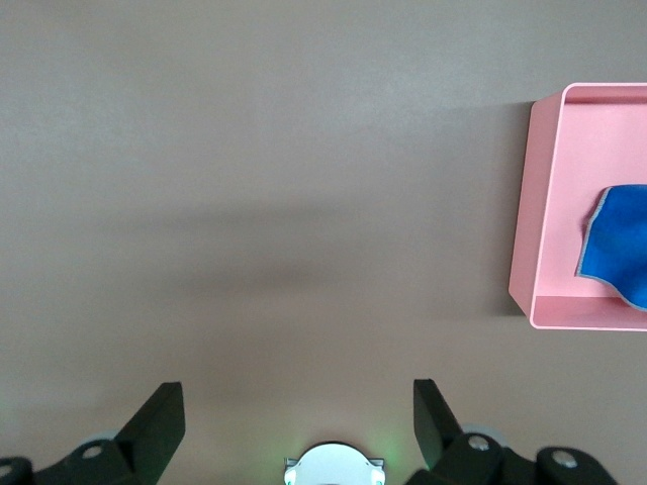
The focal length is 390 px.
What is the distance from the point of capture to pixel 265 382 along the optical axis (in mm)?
705

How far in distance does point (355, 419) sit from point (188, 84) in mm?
632

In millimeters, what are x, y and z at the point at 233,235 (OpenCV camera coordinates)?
(-152, -13, 639)

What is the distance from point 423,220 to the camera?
0.61 meters

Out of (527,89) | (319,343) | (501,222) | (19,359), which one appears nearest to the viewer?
(527,89)

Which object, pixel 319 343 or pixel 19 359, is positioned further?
pixel 19 359

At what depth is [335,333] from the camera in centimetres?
67.2

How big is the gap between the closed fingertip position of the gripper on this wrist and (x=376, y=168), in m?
0.48

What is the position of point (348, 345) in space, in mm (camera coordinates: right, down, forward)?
(38, 175, 676)

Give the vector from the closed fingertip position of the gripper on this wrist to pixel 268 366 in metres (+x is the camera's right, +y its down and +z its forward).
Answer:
(-0.092, 0.158, 0.532)

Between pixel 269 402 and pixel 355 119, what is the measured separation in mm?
516

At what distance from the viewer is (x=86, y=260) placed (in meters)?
0.67

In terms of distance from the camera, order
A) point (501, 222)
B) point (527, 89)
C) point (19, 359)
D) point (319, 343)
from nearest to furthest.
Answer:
point (527, 89) → point (501, 222) → point (319, 343) → point (19, 359)

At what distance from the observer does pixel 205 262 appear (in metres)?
0.65

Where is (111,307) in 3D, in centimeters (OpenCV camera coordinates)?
(-37.8, 11.2, 68.5)

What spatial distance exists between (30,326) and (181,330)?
28.3cm

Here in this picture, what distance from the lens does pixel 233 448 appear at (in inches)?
29.36

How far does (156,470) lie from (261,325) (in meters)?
0.56

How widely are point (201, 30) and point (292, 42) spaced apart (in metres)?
0.13

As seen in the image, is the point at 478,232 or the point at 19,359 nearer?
the point at 478,232

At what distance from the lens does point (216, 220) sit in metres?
0.63

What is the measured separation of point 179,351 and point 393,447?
1.418 feet

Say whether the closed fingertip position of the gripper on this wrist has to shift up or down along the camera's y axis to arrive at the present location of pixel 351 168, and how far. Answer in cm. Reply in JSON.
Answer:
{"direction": "up", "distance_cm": 17.6}

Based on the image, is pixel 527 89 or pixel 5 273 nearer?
pixel 527 89

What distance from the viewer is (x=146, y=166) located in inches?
24.34

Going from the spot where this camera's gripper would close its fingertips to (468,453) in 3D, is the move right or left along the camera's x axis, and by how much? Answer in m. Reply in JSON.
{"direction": "right", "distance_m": 0.048}

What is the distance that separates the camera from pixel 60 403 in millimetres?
744
